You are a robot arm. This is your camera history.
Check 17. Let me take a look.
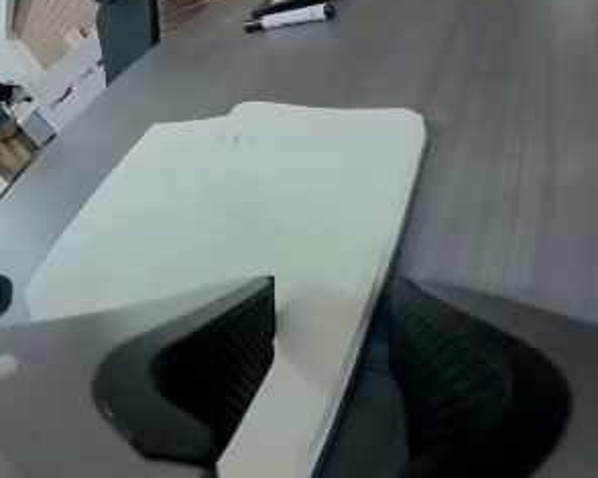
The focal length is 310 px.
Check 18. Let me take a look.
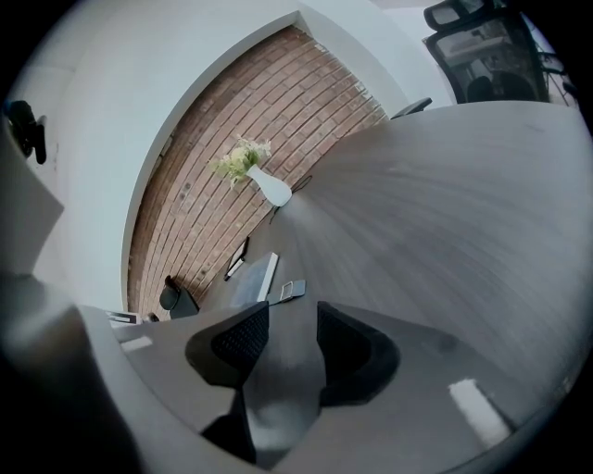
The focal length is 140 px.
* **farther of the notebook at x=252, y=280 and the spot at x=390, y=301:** The notebook at x=252, y=280.
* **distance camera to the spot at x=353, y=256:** 15.0 cm.
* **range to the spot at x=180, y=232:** 72.5 cm.
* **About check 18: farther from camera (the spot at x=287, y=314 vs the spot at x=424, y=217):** The spot at x=287, y=314.
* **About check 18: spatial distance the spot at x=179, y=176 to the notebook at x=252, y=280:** 74.2 cm.
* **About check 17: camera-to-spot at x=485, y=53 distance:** 15.3 cm.
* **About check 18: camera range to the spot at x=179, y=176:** 59.6 cm.
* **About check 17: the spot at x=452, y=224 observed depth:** 12.2 cm.
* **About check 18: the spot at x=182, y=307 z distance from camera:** 76.1 cm.
